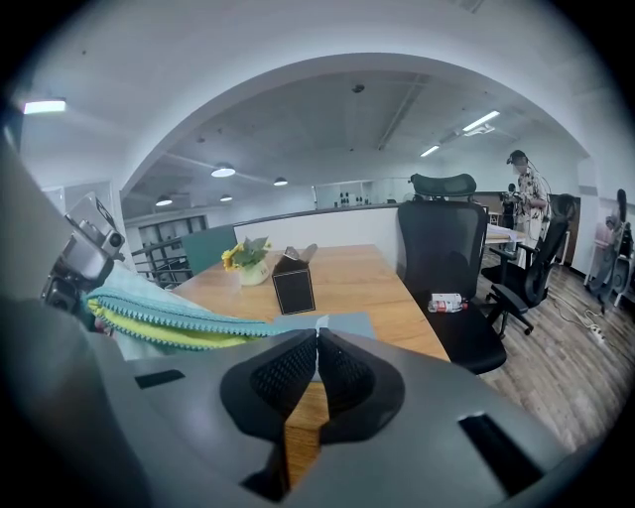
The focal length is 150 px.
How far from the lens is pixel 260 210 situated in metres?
5.23

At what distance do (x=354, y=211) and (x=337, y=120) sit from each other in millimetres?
3723

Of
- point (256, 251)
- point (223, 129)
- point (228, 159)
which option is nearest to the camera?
point (256, 251)

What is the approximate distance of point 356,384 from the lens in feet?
0.20

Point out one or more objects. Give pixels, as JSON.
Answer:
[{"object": "pouch", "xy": [149, 316]}]

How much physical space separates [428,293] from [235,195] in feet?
19.77

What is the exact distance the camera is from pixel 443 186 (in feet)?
2.12

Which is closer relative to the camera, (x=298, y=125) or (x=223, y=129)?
(x=223, y=129)

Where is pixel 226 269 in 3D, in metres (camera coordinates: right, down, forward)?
(-0.356, 0.057, 0.530)

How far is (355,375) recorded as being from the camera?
0.210 feet

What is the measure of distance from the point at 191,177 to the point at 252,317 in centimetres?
535.6

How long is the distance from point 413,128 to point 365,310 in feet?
17.34

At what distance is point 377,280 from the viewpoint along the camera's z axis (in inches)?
18.77

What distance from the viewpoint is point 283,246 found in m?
1.00

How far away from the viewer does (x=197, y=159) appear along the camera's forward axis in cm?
286.7

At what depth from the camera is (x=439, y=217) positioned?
0.69 metres

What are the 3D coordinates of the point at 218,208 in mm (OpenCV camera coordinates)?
(-3714, -1716, 4878)

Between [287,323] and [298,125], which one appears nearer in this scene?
[287,323]
